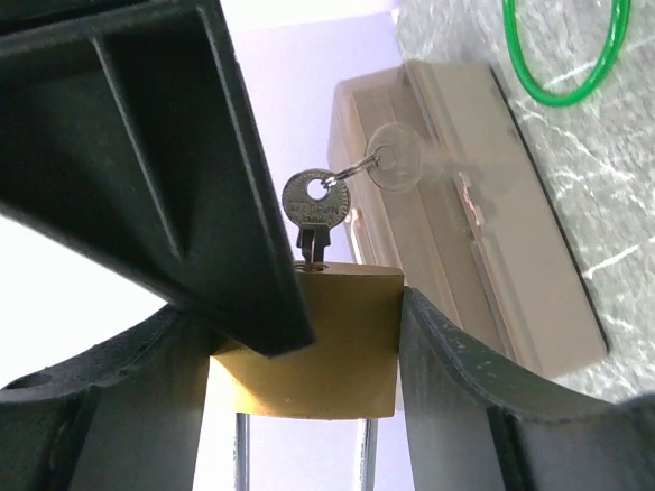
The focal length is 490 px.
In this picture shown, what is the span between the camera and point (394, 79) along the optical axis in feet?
2.014

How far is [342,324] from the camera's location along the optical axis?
13.8 centimetres

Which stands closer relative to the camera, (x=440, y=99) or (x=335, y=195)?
(x=335, y=195)

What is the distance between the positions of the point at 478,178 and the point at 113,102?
504 mm

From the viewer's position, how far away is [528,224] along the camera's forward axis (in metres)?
0.545

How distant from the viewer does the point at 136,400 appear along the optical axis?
0.081 meters

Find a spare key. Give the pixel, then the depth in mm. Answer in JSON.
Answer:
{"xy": [337, 205], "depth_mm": 144}

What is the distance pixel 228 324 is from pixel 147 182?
0.036 m

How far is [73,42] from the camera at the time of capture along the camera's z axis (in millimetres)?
90

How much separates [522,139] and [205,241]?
57.4cm

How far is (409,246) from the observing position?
54.3cm

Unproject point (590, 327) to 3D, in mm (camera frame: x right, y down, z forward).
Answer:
(282, 88, 514)

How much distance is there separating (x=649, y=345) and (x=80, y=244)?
51.3cm

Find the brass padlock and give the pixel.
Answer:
[312, 349]

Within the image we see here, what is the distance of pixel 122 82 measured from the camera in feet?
0.316

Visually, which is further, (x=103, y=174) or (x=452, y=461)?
(x=103, y=174)

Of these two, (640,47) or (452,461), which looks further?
(640,47)

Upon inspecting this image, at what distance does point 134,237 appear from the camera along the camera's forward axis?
108mm

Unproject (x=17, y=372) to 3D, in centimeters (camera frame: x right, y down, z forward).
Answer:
(-46.6, 19.1, 72.8)
